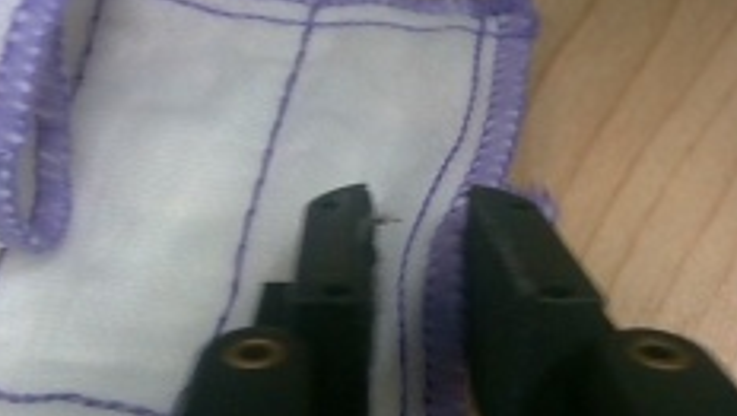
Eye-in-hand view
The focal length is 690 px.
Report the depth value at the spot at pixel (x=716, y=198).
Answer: 12.3cm
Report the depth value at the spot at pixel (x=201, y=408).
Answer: 6.1cm
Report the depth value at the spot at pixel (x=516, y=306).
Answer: 7.3cm
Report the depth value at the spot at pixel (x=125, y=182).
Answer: 11.7cm
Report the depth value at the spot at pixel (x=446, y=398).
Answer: 9.1cm
